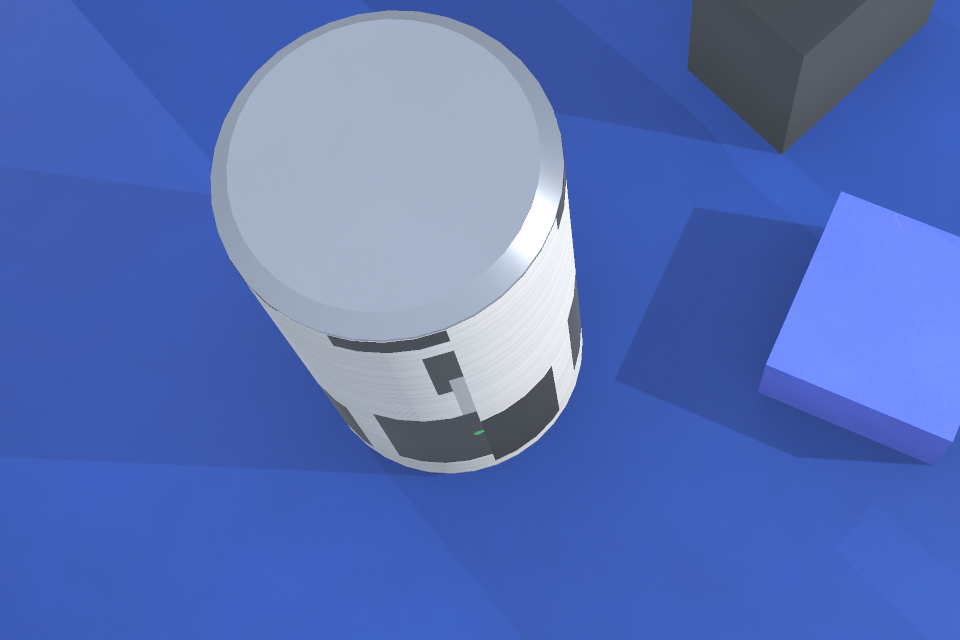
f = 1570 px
Query: How far away does pixel (x=816, y=86) sit from the point where this was shot, in cm? Just the number.
Result: 38.4
Query: What is the Euclidean distance between the can seen at (x=409, y=233) and the block seen at (x=876, y=331), in cm? Just the number.
Result: 13.8
Query: Could you estimate how far the block seen at (x=876, y=331) is from the camera, in cm? Just the number.
Result: 36.7
Query: Camera distance of the can seen at (x=409, y=233), in cm? Just the number.
Result: 28.1
Query: If I'm looking through this camera, how far away is pixel (x=492, y=141), in cm? Just the number.
Result: 28.5
Query: Is pixel (x=37, y=377) more than 20 centimeters from where the picture was taken? Answer yes or no.
Result: yes
